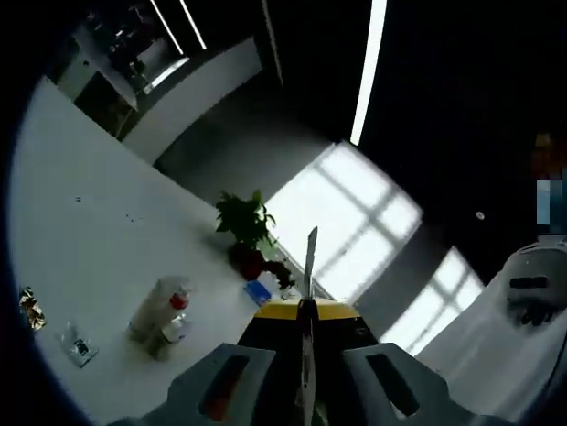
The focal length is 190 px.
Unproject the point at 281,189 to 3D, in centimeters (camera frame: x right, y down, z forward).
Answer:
(-3.1, -31.3, 254.8)

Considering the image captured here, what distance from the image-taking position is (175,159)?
2876 millimetres

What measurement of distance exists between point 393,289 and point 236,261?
1.96 m

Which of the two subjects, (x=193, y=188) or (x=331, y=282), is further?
(x=193, y=188)

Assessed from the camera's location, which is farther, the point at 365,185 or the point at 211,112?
the point at 211,112

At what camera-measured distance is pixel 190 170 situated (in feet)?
9.16

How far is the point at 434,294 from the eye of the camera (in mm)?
1834

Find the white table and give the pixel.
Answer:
(91,256)

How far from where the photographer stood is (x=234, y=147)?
2786 mm

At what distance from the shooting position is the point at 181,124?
2.32 m

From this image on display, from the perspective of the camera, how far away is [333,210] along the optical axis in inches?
95.02

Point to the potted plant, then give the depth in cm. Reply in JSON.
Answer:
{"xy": [242, 220], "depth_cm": 103.6}

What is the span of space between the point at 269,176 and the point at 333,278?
156.9 centimetres

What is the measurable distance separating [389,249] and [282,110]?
8.717 feet

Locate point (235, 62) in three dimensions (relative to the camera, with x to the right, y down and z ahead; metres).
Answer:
(-0.728, -2.082, 2.045)

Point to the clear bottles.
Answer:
(160, 313)

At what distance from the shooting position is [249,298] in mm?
837

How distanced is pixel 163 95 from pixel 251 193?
1.86 metres

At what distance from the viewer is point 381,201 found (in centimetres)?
233.7

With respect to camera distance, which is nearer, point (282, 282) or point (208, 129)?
point (282, 282)

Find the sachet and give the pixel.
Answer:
(79, 348)
